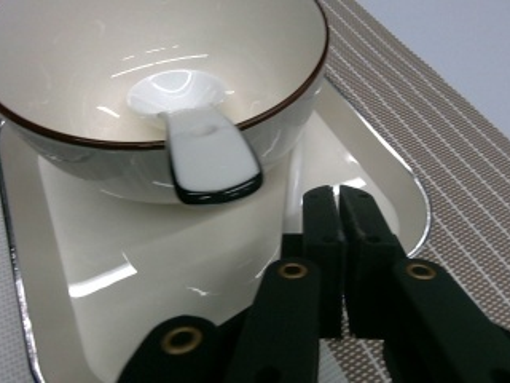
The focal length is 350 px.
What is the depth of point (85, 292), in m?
0.130
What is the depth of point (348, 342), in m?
0.130
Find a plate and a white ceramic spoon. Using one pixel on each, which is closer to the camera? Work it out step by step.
Plate: pixel (125, 264), depth ≈ 13.7 cm
White ceramic spoon: pixel (176, 96), depth ≈ 16.3 cm
Comparison: 13.7 < 16.3
Answer: plate
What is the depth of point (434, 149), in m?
0.191
